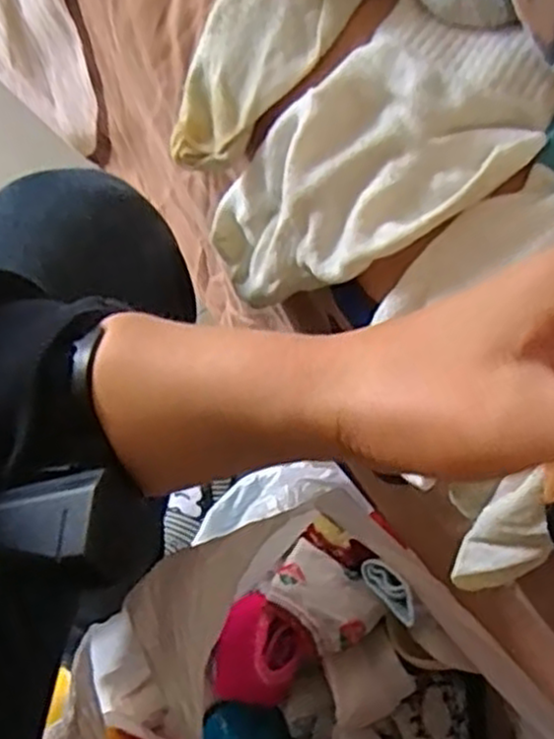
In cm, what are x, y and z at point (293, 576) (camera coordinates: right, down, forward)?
(1.4, 17.0, 61.1)

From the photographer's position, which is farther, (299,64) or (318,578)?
(318,578)

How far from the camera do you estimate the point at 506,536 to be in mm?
307

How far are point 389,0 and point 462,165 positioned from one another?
0.085 meters

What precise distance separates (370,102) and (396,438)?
0.171m

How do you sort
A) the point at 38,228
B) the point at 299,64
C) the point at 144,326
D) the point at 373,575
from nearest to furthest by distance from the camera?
the point at 144,326, the point at 299,64, the point at 38,228, the point at 373,575

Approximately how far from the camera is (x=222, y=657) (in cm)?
62.5

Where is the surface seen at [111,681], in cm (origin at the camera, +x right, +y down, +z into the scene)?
(-12.8, 24.3, 59.2)

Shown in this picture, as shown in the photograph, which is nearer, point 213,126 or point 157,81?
point 213,126

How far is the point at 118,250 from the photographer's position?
376mm

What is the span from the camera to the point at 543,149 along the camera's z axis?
0.940 feet

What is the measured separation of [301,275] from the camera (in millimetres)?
348

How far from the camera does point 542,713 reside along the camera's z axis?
15.99 inches

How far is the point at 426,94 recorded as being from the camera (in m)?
0.295

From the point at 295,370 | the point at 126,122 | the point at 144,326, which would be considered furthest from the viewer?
the point at 126,122

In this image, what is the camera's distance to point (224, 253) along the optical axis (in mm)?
403

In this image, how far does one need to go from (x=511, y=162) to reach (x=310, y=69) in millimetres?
100

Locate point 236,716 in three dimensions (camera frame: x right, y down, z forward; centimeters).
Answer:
(-3.2, 28.2, 61.0)

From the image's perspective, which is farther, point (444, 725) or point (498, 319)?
point (444, 725)

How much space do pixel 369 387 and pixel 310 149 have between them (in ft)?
0.504

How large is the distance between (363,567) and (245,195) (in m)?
0.352

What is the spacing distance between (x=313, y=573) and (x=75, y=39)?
1.406ft

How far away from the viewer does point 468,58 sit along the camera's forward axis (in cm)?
29.5
